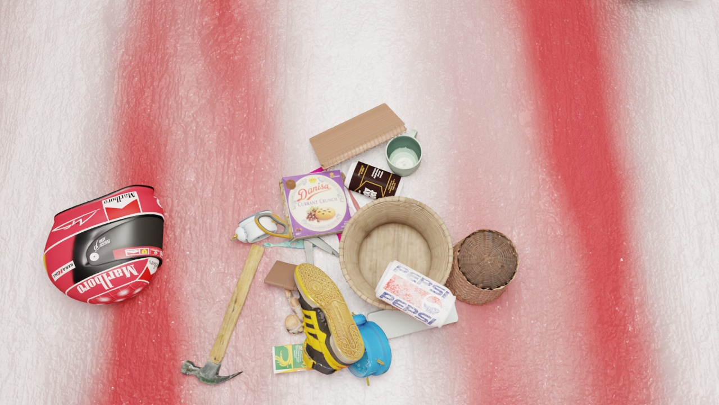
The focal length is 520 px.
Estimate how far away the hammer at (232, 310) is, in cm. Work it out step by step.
Edges: (261, 246), (186, 375)
Physical span parallel to the image plane ≈ 34.8 cm
Apparent span = √((261 - 186)² + (375 - 246)²) = 149 px
Distance from the camera = focal length × physical span / apparent span = 520 × 34.8 / 149 = 121.4 cm
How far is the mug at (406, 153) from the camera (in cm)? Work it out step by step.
Edges: (408, 130), (408, 175)
Physical span parallel to the image plane ≈ 10.7 cm
Apparent span = 175 - 130 = 45 px
Distance from the camera = focal length × physical span / apparent span = 520 × 10.7 / 45 = 123.6 cm
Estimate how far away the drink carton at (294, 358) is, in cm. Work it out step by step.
Edges: (273, 372), (310, 368)
Physical span parallel to the image plane ≈ 8.4 cm
Apparent span = √((310 - 273)² + (372 - 368)²) = 37 px
Distance from the camera = focal length × physical span / apparent span = 520 × 8.4 / 37 = 118.1 cm
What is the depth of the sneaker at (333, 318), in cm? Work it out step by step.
Edges: (314, 265), (326, 374)
Physical span parallel to the image plane ≈ 23.6 cm
Apparent span = √((326 - 314)² + (374 - 265)²) = 110 px
Distance from the camera = focal length × physical span / apparent span = 520 × 23.6 / 110 = 111.6 cm
